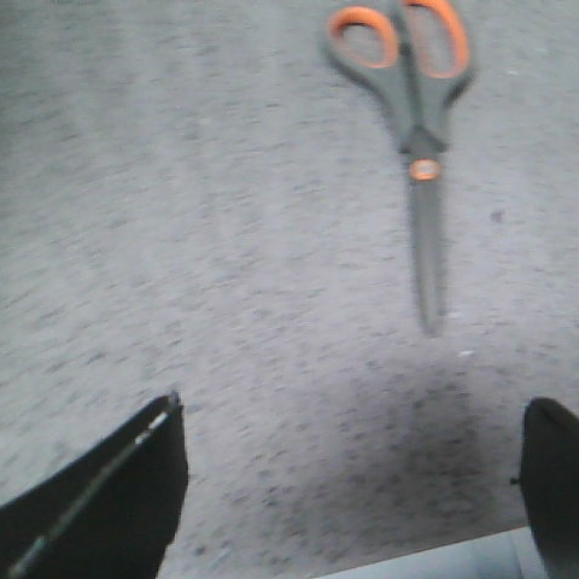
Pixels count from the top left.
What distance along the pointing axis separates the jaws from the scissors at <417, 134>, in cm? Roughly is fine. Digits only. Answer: 20
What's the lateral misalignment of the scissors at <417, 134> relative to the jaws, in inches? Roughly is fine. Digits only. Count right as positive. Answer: +1
